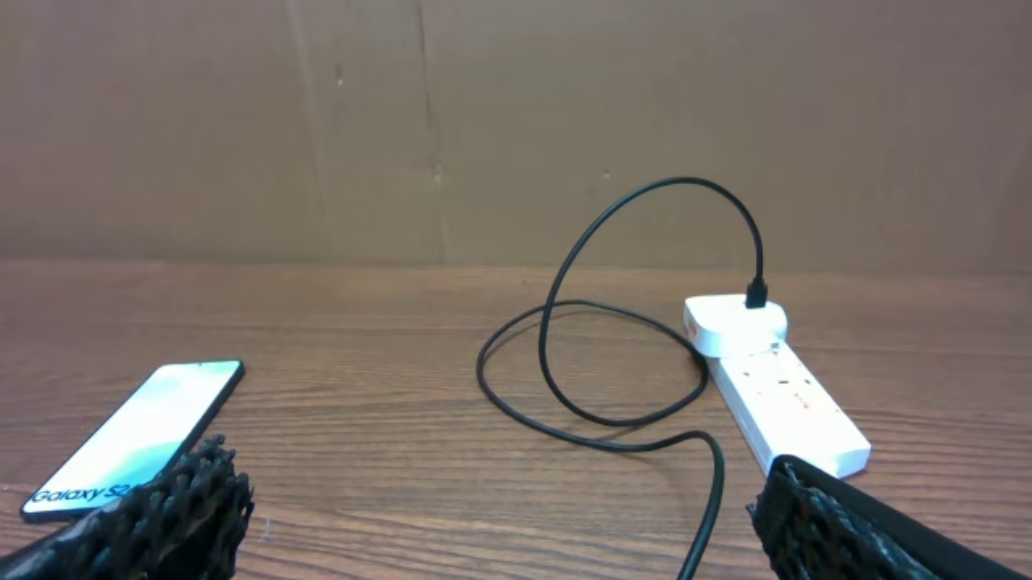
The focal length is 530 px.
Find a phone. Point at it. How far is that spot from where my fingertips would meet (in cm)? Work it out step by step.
Where the fingertips would meet: at (510, 480), depth ≈ 9.5 cm
Phone: at (155, 426), depth ≈ 37.9 cm
Ahead = object depth - fingertip depth = 37.9 - 9.5 = 28.4 cm
Right of the fingertips ≈ -26.0 cm
Down from the fingertips ≈ 6.6 cm
Distance = sqrt(ahead^2 + right^2 + down^2) = sqrt(28.4^2 + (-26.0)^2 + 6.6^2) = 39.1 cm
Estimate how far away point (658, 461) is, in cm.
33.9
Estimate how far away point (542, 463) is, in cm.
34.4
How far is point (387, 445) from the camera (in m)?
0.365
